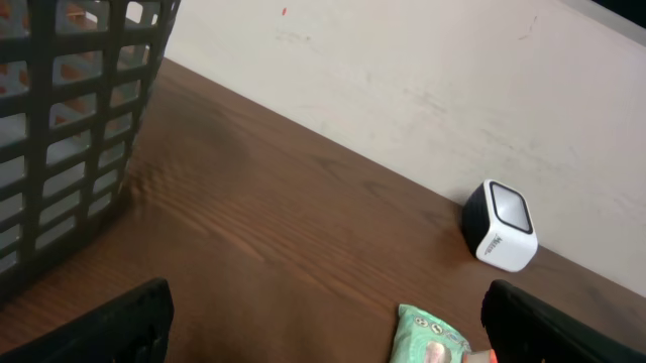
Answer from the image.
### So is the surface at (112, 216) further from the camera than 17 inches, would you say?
no

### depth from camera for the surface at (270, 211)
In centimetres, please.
37.9 centimetres

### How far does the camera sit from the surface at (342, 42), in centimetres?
53.8 centimetres

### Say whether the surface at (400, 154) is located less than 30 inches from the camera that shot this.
yes

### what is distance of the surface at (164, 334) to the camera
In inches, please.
3.8 inches

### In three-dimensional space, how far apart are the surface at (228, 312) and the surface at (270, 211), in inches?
5.5 inches

